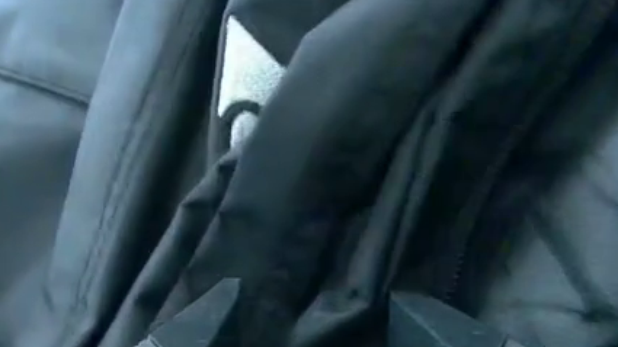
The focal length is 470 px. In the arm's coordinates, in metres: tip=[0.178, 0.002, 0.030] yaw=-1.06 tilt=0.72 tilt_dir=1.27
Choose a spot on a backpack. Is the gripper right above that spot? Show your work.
Backpack: at (383, 140)
Going straight down, the gripper lands at: (312, 298)
Gap right in the image ~ 0.021 m
Gap up in the image ~ 0.032 m
Image right, in the arm's axes = (cos(yaw), sin(yaw)) = (cos(-1.06), sin(-1.06)) = (0.489, -0.872)
Image up, in the arm's axes = (-sin(yaw), cos(yaw)) = (0.872, 0.489)
Move = gap right * image right + gap up * image up = 0.021 * (0.489, -0.872) + 0.032 * (0.872, 0.489) = (0.038, -0.003) m
Target = tip + move = (0.178, 0.002) + (0.038, -0.003) = (0.216, -0.001) m
Length of the move = sqrt(0.038**2 + (-0.003)**2) = 0.038 m
Lined up (within 0.02 m)? 0.038 >= 0.02, so no
